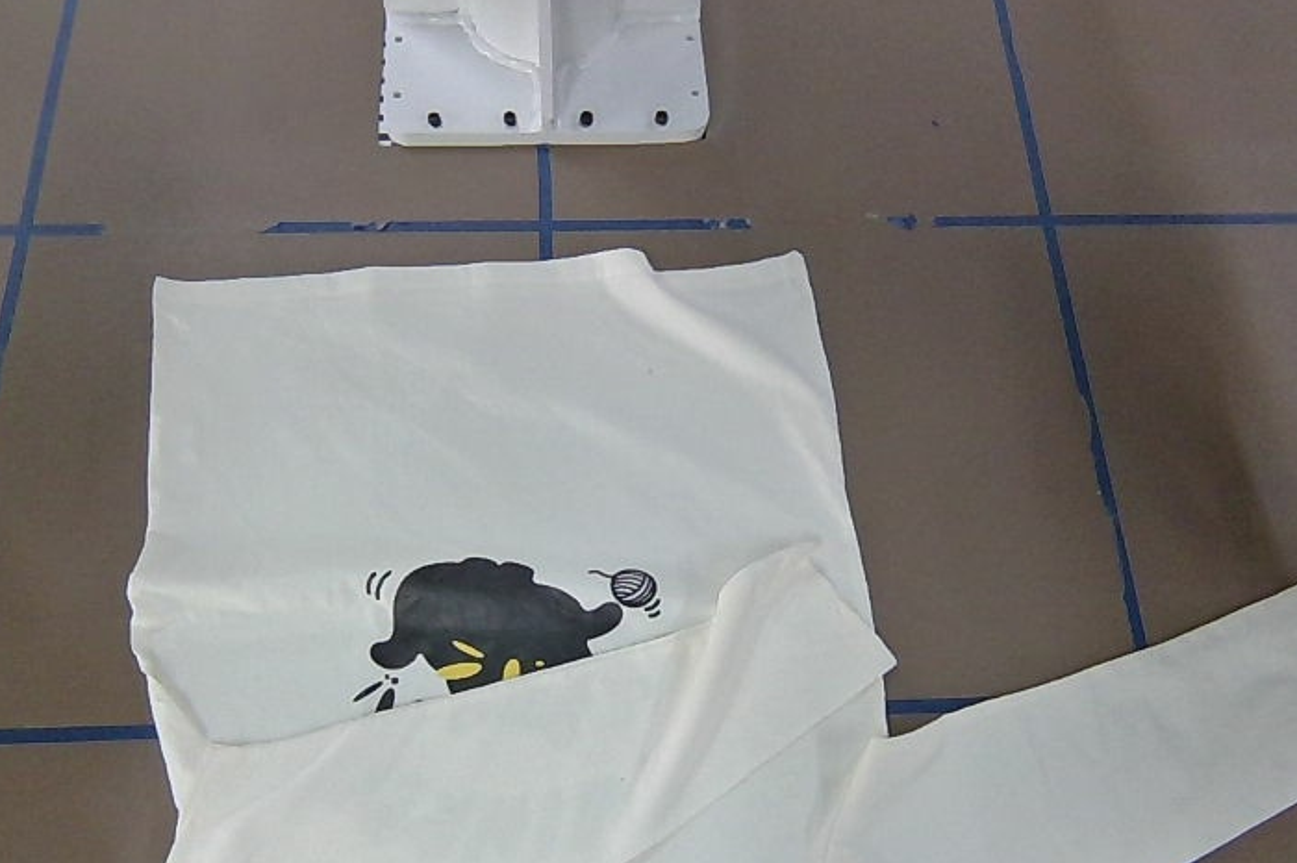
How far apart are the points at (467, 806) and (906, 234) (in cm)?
56.2
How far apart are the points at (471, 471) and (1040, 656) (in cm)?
41.3
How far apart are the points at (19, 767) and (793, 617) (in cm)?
50.9
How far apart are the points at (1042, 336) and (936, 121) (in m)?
0.224
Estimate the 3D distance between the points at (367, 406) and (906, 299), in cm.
41.6
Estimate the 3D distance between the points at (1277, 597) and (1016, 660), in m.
0.193
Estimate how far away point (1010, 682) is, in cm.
85.6
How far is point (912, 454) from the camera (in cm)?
92.9
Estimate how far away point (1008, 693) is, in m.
0.851
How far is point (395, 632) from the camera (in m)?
0.849
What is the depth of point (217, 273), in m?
0.970
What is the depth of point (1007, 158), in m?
1.055
